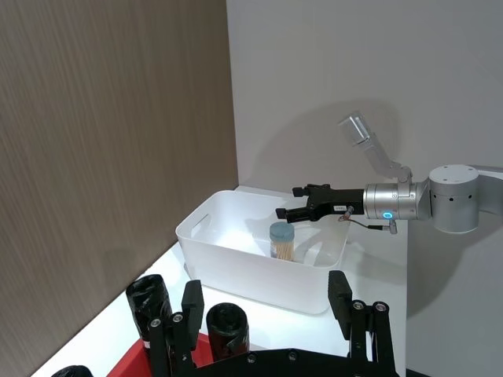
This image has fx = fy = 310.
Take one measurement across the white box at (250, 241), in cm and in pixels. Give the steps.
Physical size ≈ 32.7 cm
Edge pixels: (181, 223), (338, 264)
Size in the image = √((338 - 181)² + (264 - 223)²) = 162 px
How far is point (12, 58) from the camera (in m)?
0.371
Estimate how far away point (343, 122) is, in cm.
44.3
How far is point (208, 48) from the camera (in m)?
0.726
